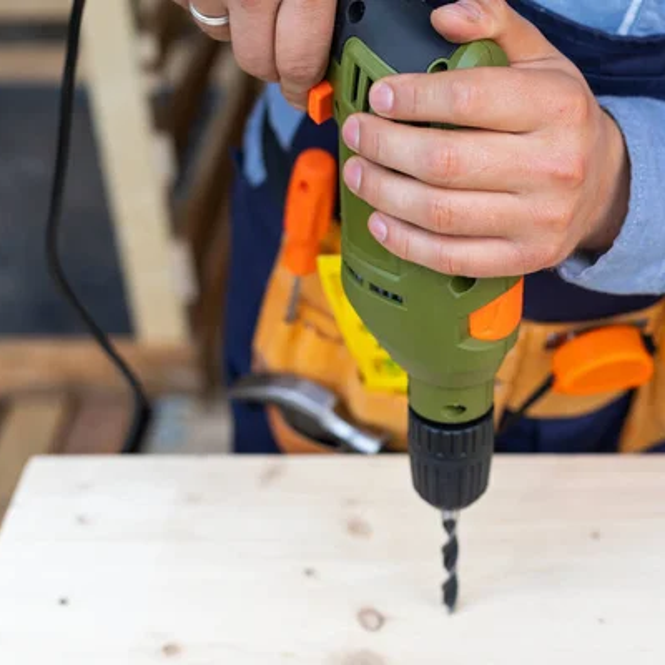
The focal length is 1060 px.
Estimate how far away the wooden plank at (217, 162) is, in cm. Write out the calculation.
Opposite edges: (248, 75), (183, 238)
Actual span parallel to the image plane ~ 31.3 cm
Apparent span = sqrt((248 - 183)**2 + (238 - 75)**2) = 175 px
Depth = focal length * actual span / apparent span = 1060 * 31.3 / 175 = 189.6 cm
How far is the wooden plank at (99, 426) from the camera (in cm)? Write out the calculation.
Opposite edges: (56, 451), (130, 396)
Actual span parallel to the image plane ~ 15.1 cm
Apparent span = sqrt((130 - 56)**2 + (451 - 396)**2) = 92 px
Depth = focal length * actual span / apparent span = 1060 * 15.1 / 92 = 174.0 cm
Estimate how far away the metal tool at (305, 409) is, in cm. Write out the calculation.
Opposite edges: (243, 377), (385, 449)
Actual span parallel to the image plane ~ 12.3 cm
Apparent span = sqrt((385 - 243)**2 + (449 - 377)**2) = 159 px
Depth = focal length * actual span / apparent span = 1060 * 12.3 / 159 = 82.0 cm
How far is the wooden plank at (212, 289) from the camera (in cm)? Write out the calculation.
Opposite edges: (221, 208), (211, 392)
Actual span parallel to the image plane ~ 32.4 cm
Apparent span = sqrt((221 - 211)**2 + (392 - 208)**2) = 184 px
Depth = focal length * actual span / apparent span = 1060 * 32.4 / 184 = 186.7 cm
